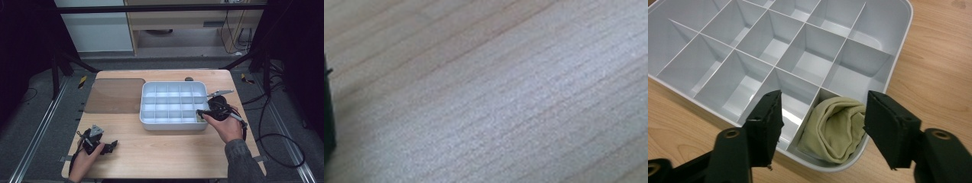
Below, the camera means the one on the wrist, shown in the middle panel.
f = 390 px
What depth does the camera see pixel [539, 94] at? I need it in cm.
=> 10.2cm
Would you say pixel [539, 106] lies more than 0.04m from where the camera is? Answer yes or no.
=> yes
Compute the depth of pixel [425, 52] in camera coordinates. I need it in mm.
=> 106mm
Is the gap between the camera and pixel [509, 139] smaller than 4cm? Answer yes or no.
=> no
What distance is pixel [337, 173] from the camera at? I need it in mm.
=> 96mm
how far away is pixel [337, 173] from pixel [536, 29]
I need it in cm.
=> 6.3cm
